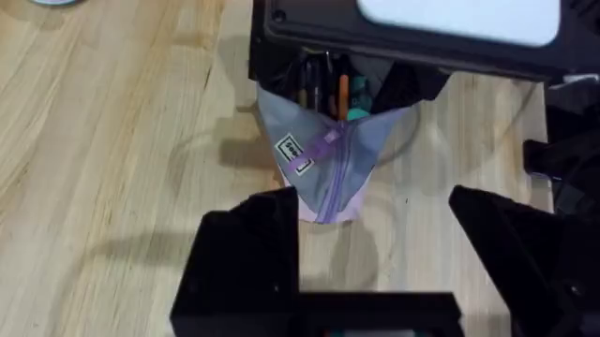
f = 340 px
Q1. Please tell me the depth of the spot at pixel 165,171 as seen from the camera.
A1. about 342 mm

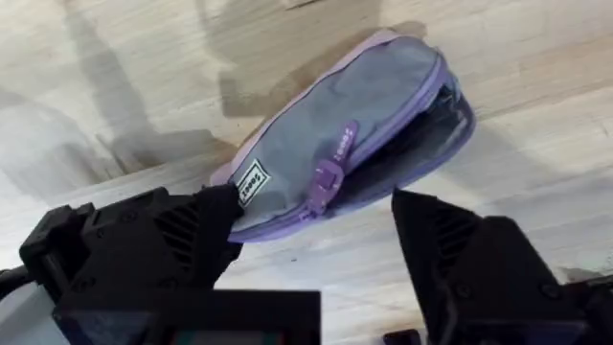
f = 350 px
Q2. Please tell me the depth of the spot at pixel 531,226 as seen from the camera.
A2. about 377 mm

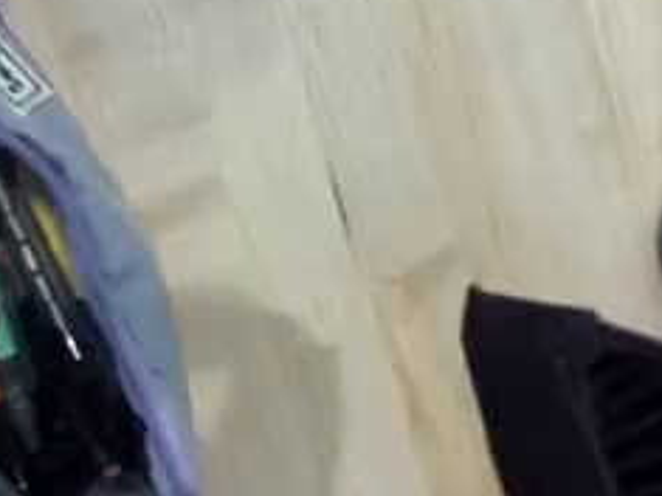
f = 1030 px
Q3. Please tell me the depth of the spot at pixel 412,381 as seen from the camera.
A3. about 436 mm

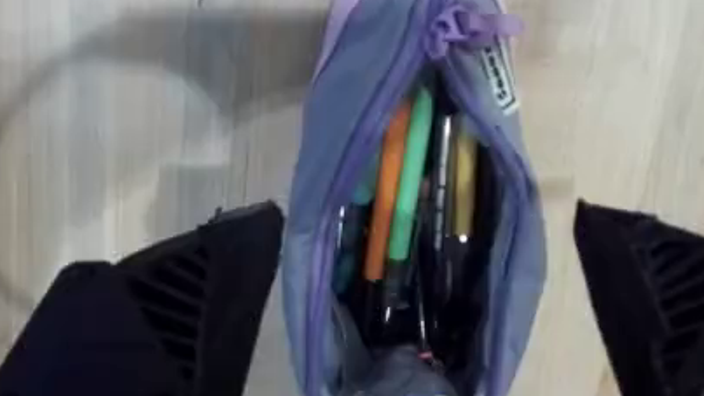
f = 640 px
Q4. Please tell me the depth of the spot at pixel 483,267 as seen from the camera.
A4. about 278 mm

